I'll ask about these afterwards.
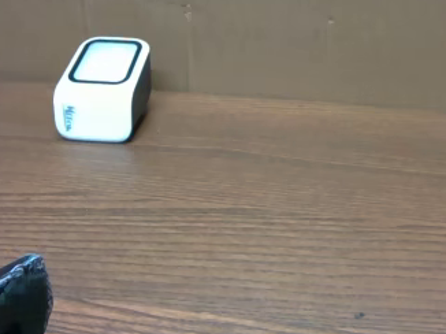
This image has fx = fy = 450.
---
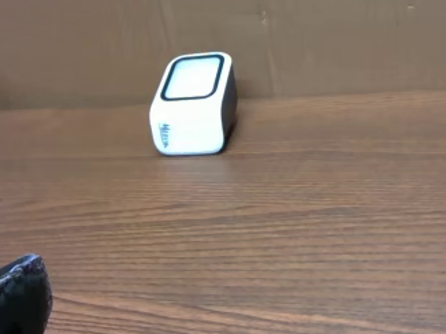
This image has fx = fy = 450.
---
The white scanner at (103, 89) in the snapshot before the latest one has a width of 103 millimeters.
